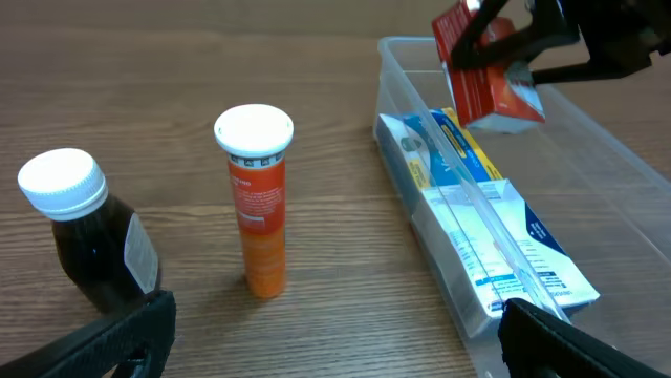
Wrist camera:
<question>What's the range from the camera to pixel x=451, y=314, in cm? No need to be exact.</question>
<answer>24</answer>
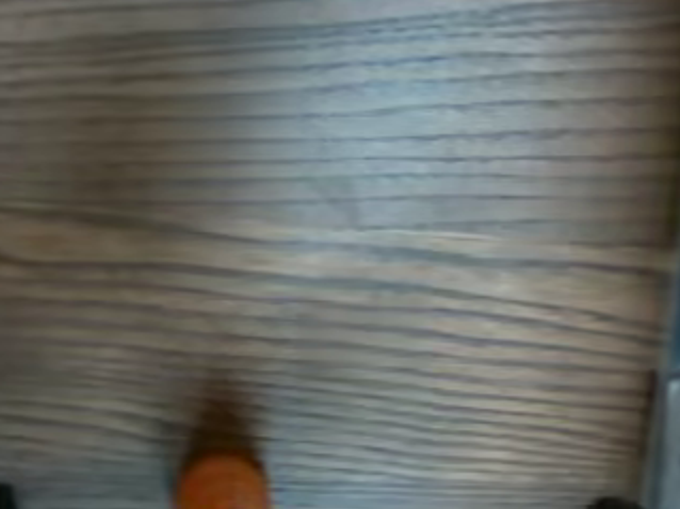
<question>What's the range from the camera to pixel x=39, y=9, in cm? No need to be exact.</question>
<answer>17</answer>
